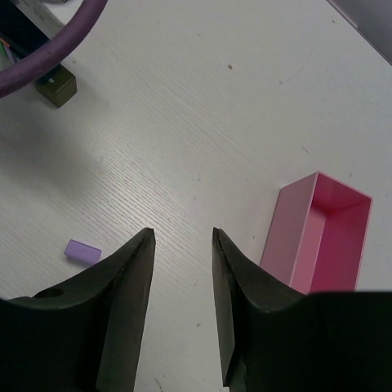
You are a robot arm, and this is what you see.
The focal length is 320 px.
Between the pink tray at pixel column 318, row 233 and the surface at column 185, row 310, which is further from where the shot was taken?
the pink tray at pixel column 318, row 233
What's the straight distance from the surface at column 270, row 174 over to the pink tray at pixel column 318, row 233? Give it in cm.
9.5 centimetres
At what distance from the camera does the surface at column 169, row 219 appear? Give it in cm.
34.5 centimetres
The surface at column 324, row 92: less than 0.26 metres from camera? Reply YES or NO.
NO
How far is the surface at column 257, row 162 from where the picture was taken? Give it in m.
0.392 metres
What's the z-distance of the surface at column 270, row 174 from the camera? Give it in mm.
394 millimetres
